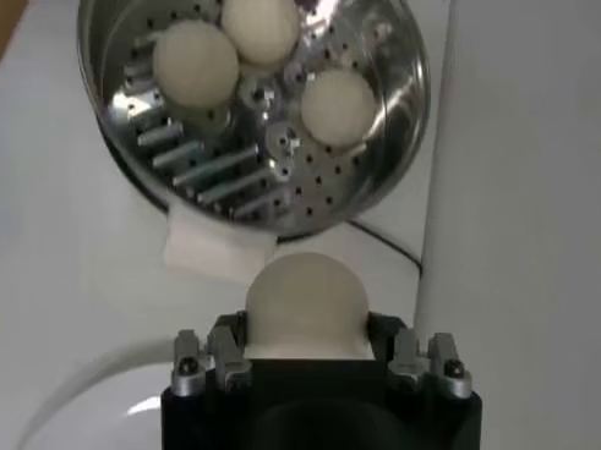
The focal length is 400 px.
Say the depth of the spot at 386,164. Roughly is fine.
Roughly 37 cm.
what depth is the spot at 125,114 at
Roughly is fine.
Roughly 35 cm.
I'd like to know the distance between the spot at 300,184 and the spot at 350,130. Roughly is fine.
Roughly 7 cm.
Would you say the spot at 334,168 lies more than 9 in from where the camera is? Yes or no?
Yes.
